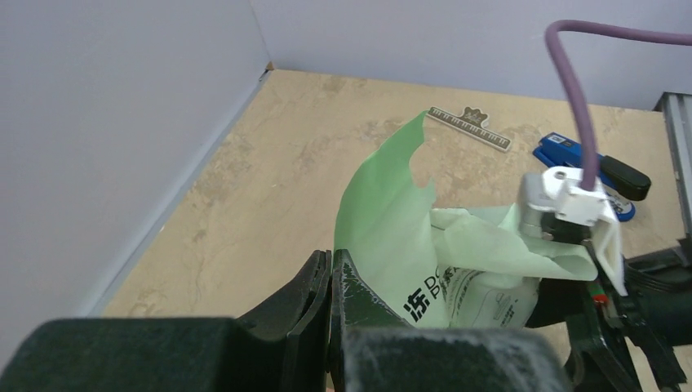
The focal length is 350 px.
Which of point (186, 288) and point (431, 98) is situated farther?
point (431, 98)

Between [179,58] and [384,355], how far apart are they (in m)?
0.64

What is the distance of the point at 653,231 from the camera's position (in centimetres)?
44.2

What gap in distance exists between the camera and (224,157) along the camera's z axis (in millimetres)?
617

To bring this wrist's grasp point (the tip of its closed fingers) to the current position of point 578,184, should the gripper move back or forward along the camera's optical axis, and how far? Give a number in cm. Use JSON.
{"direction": "forward", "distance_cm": 5.3}

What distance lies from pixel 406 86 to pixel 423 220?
0.54 m

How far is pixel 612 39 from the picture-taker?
0.52 meters

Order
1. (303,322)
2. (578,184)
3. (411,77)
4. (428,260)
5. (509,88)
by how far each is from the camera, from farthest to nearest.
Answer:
(411,77) → (509,88) → (578,184) → (428,260) → (303,322)

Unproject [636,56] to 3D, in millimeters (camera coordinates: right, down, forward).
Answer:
(436, -218, 531)

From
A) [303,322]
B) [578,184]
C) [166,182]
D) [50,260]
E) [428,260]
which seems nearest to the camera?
[303,322]

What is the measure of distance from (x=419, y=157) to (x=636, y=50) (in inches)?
14.14

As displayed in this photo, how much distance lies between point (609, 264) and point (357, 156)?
1.369 ft

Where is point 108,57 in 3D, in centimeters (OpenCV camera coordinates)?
(-32.0, -18.7, 45.8)

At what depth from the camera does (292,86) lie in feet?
2.33

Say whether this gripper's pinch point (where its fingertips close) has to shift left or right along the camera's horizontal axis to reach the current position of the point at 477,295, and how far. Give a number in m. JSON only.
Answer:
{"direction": "right", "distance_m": 0.087}

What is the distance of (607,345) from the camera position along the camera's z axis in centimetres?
18.4

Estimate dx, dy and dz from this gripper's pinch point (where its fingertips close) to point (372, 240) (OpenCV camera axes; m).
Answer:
(0.017, -0.007, 0.010)

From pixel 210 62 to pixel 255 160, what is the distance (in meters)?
0.20

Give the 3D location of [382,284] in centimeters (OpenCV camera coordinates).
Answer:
(1.4, 3.9, 16.2)

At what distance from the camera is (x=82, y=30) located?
0.42m

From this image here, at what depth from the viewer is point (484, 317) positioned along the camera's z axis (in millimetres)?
224

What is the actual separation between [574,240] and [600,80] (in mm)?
515

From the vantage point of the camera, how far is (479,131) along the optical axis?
0.56 m

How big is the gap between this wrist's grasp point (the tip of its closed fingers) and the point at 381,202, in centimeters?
3.4

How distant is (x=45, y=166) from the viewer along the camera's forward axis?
1.355ft

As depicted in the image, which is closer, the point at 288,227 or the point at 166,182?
the point at 288,227

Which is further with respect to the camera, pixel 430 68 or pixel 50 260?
pixel 430 68
